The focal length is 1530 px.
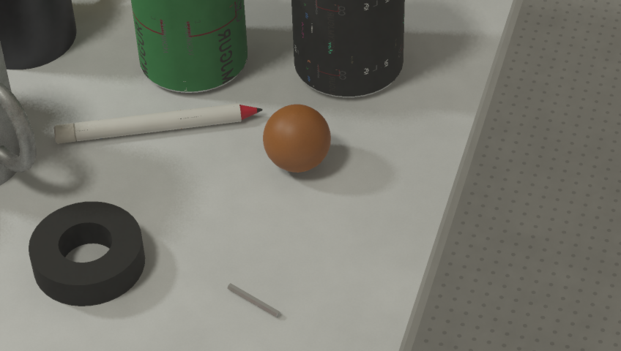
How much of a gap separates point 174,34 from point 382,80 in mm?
140

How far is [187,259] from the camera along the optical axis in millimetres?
920

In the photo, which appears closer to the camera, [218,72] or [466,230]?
[218,72]

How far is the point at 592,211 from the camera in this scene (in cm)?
181.0

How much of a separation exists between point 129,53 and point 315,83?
0.137 metres

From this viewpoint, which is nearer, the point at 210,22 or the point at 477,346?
the point at 210,22

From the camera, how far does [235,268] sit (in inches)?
35.99

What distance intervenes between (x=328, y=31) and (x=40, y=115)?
0.660 feet

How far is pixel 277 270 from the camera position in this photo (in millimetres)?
912

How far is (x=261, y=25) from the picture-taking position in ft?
3.519

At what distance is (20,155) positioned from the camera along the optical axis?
92.2 centimetres

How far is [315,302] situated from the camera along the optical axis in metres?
0.894

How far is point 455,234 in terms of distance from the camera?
179.1 cm

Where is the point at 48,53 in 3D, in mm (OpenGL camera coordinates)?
(-179, 84, -1045)

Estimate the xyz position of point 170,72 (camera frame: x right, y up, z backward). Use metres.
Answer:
(-0.093, 0.068, -1.009)

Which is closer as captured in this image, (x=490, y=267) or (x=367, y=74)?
(x=367, y=74)
